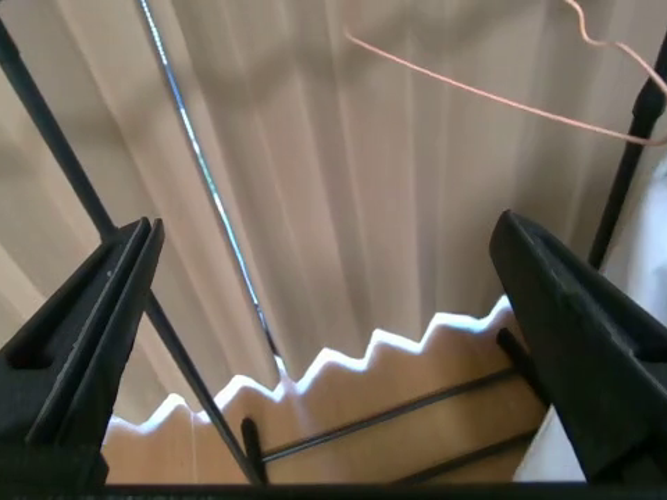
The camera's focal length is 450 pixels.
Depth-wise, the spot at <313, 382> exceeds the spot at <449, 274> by 163 millimeters.
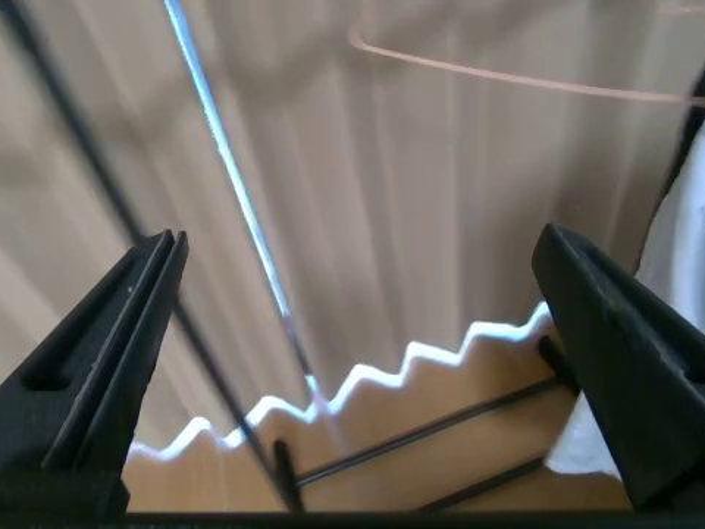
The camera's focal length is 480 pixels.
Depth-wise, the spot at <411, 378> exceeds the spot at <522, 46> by 524 millimeters.
